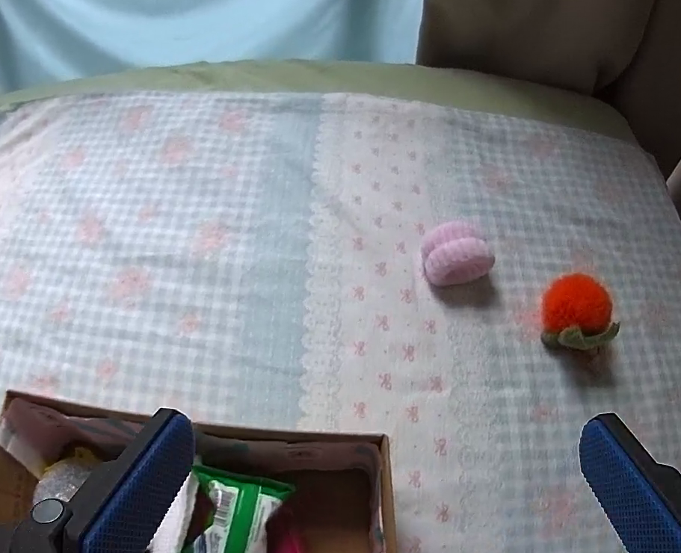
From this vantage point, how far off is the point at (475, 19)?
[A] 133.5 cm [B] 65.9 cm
[B] 65.9 cm

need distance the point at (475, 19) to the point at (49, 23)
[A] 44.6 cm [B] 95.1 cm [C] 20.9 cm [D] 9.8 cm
[B] 95.1 cm

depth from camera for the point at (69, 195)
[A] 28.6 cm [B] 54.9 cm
[B] 54.9 cm

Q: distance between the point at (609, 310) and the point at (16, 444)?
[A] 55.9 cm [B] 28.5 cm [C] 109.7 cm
[A] 55.9 cm

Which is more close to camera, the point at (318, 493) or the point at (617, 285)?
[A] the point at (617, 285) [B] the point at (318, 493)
[B] the point at (318, 493)

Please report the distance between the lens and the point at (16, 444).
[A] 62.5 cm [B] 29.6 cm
[B] 29.6 cm

